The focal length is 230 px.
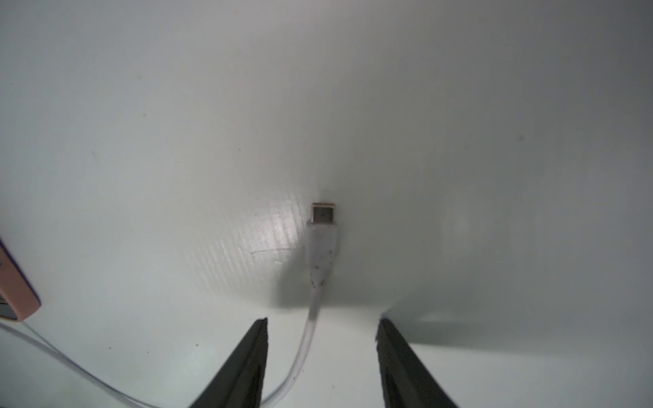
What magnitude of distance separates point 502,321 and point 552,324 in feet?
0.05

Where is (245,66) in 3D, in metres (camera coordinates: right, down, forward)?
(-0.022, -0.037, 0.067)

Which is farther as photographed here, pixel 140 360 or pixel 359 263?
pixel 140 360

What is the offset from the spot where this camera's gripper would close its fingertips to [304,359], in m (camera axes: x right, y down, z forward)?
(-0.009, 0.024, 0.020)

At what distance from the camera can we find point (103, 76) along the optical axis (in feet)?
0.26

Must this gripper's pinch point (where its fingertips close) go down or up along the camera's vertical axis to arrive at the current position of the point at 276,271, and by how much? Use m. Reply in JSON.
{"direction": "up", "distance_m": 0.023}

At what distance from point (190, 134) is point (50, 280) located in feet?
0.49

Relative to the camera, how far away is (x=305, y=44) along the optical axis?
0.203ft

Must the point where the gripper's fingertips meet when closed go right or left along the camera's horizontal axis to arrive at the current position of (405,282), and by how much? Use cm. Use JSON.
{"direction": "right", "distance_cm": 3.1}

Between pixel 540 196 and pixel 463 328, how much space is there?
53 millimetres

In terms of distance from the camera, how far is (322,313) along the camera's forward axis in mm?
101

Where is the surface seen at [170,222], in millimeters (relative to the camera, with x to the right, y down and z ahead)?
(-64, 8, 97)

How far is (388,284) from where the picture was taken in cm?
8.7

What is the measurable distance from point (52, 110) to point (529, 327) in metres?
0.19

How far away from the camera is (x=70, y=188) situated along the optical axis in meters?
0.10

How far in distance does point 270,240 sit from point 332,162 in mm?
40

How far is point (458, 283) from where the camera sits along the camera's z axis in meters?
0.08

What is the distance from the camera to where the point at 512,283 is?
0.249 feet

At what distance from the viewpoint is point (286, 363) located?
0.395 feet

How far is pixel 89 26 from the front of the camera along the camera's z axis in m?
0.07

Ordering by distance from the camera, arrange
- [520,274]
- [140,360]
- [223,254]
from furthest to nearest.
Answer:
1. [140,360]
2. [223,254]
3. [520,274]

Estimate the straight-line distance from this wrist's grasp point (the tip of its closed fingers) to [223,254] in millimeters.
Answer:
52

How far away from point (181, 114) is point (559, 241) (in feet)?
0.41

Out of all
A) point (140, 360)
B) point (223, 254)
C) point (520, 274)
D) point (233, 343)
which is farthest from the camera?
point (140, 360)

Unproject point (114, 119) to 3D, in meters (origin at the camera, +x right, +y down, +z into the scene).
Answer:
(-0.076, -0.028, 0.084)

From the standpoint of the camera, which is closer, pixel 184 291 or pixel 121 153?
pixel 121 153

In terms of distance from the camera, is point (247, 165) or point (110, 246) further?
point (110, 246)
